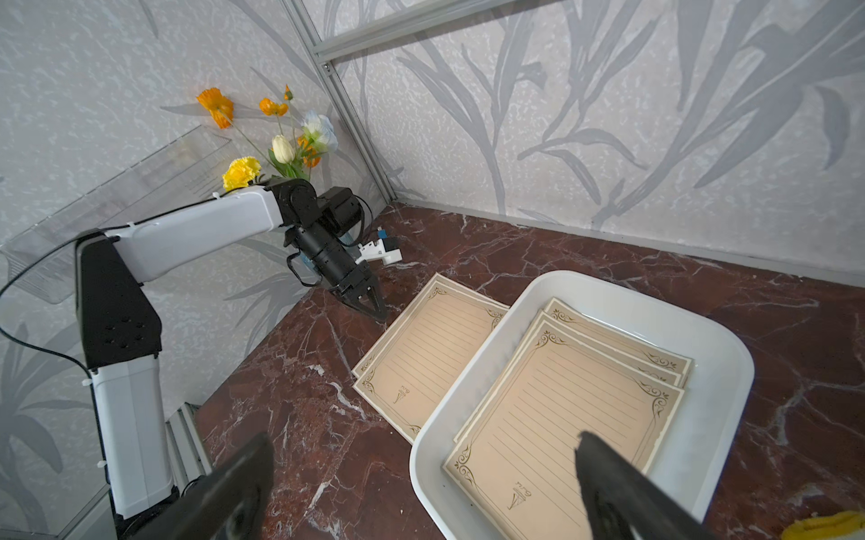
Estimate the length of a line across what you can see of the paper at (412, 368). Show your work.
Real span ≈ 26.2 cm
Opposite edges: (381, 413), (470, 289)
Span in the image = √((470 - 381)² + (413 - 289)²) = 153 px
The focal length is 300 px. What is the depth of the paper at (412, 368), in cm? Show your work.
Distance = focal length × real span / span in the image = 300 × 26.2 / 153 = 51.4 cm
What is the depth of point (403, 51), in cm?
59.1
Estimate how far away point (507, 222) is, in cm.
68.1
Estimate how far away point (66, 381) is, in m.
0.556
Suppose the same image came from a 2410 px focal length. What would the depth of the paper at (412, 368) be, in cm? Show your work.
Distance = focal length × real span / span in the image = 2410 × 26.2 / 153 = 412.7 cm
